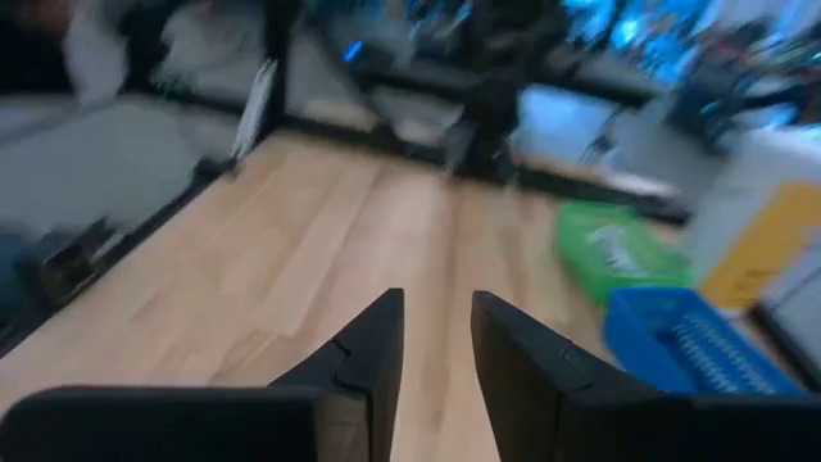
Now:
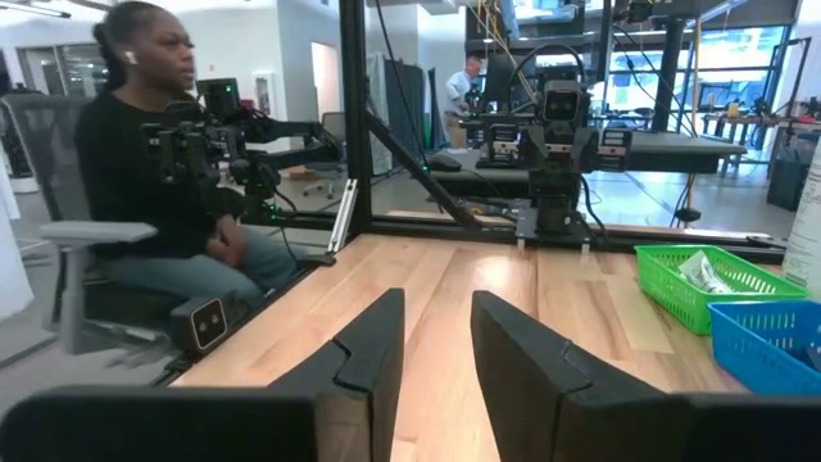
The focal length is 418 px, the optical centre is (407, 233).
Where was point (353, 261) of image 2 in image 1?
[260, 175]
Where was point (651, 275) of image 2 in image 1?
[567, 239]
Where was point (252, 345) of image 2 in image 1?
[130, 293]
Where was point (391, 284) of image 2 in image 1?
[303, 213]
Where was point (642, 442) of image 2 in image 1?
on the gripper
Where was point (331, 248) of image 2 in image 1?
[235, 152]
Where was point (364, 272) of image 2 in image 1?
[274, 194]
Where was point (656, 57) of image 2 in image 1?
out of view
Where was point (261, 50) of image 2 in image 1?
out of view
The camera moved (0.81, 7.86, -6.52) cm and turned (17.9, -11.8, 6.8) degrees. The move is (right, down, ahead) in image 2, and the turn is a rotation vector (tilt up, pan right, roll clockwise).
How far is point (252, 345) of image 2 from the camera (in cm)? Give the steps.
Same point in image 1: (130, 293)
Lens distortion: small
With the camera's turn undone = (130, 293) rotated by (-17.9, 11.8, -6.8) degrees = (235, 451)
Shift in y = 451 - 345 = 106 px
Pixels from centre = 451 - 233 = 218 px
Depth = (focal length × move down - pixels from centre × move ahead) / shift = (418 × 7.86 - 218 × (-6.52)) / 106 = (3285.48 - (-1421.36)) / 106 = 4706.84 / 106 = 44.4 cm
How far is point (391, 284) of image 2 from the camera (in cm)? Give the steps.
Same point in image 1: (303, 213)
Lens distortion: small
With the camera's turn undone = (303, 213) rotated by (-17.9, 11.8, -6.8) degrees = (396, 353)
Shift in y = 353 - 284 = 69 px
Pixels from centre = 353 - 233 = 120 px
Depth = (focal length × move down - pixels from centre × move ahead) / shift = (418 × 7.86 - 120 × (-6.52)) / 69 = (3285.48 - (-782.4)) / 69 = 4067.88 / 69 = 59.0 cm
